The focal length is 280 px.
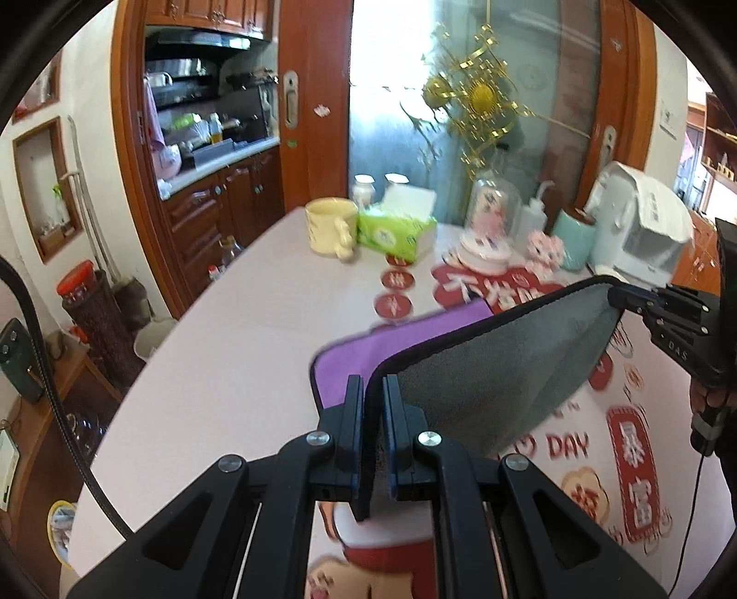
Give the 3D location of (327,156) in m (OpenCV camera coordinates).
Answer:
(-0.096, -0.382, 0.619)

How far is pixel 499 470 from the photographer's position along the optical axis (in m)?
0.065

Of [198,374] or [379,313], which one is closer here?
[198,374]

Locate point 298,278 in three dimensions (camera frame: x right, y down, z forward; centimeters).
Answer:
(-11.3, -5.5, 46.1)

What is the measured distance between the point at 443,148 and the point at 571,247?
1.243ft

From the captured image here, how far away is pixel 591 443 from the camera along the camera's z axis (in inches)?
9.55

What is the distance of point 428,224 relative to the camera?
49.5cm

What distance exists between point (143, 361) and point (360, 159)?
1.285m

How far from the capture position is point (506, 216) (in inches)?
19.55

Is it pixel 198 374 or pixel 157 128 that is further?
pixel 157 128

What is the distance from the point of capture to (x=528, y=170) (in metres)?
0.545

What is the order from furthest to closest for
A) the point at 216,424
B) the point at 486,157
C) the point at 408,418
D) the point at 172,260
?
the point at 172,260 → the point at 486,157 → the point at 216,424 → the point at 408,418

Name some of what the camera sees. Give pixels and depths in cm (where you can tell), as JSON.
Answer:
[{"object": "round table", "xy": [230, 349], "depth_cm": 34.0}, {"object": "green tissue box", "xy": [395, 230], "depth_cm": 48.6}, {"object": "towel", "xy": [498, 368], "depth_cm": 14.6}, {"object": "white appliance", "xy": [640, 226]}, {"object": "yellow mug", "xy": [330, 226], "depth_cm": 46.5}]

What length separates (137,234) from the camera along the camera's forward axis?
0.847m

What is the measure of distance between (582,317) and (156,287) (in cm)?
143.8

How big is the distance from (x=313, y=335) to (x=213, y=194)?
4.363 ft

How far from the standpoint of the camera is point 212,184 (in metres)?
1.217

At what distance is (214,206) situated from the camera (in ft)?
4.247
